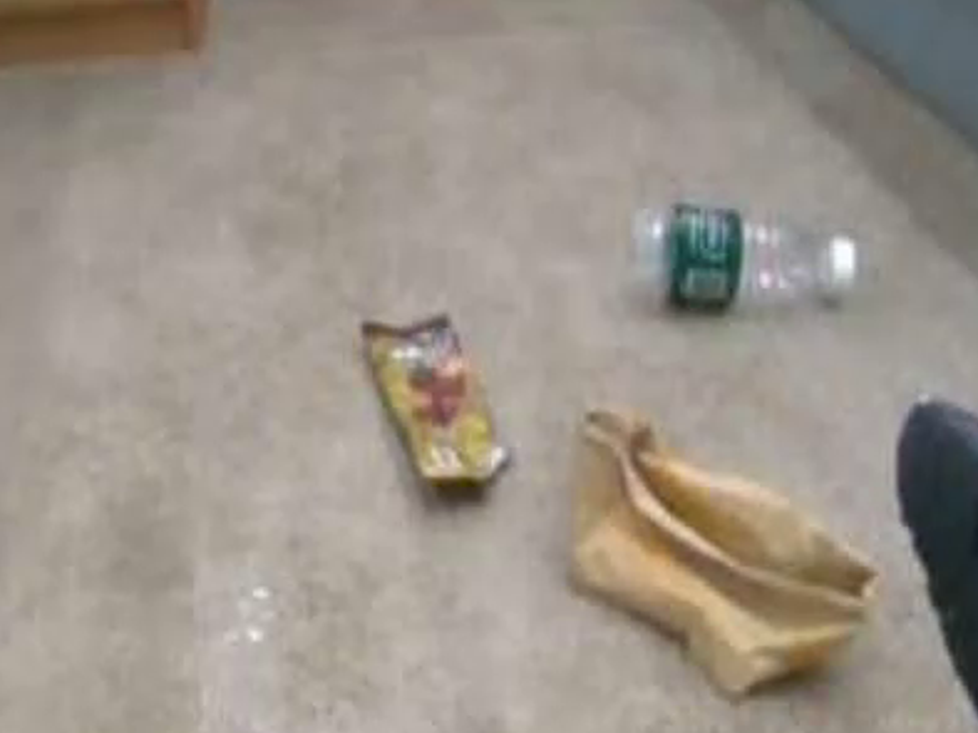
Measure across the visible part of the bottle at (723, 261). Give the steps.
Actual size ≈ 17.6 cm
Edge pixels: (633, 250), (854, 277)
Size in the image = √((854 - 633)² + (277 - 250)²) = 223 px
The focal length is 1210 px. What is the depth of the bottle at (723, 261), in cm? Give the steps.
Depth = focal length · actual size / size in the image = 1210 · 17.6 / 223 = 95.5 cm
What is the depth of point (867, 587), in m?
0.645
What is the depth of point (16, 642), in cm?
73.3
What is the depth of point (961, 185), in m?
1.138
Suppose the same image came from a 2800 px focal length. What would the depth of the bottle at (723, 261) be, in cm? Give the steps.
Depth = focal length · actual size / size in the image = 2800 · 17.6 / 223 = 221.0 cm
